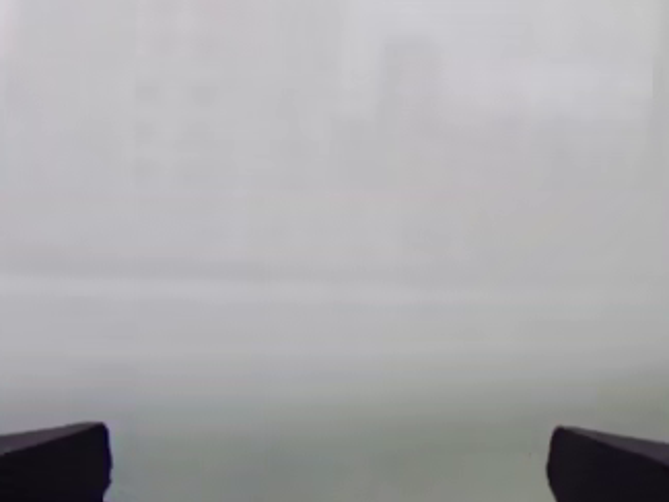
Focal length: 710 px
[request] How far does the camera sit from the spot at pixel column 445, row 295?
A. 517 mm
B. 315 mm
C. 849 mm
[reply] B
[request] Depth reading at the spot at pixel column 19, row 29?
A. 108 mm
B. 455 mm
C. 53 mm
D. 222 mm
[reply] D
[request] What's the depth to the spot at pixel column 476, row 122?
A. 598 mm
B. 847 mm
C. 422 mm
D. 297 mm
[reply] D
[request] Determine whether the spot at pixel column 435, row 338 is located at a distance greater than 400 mm from the camera.
A. Yes
B. No
[reply] B
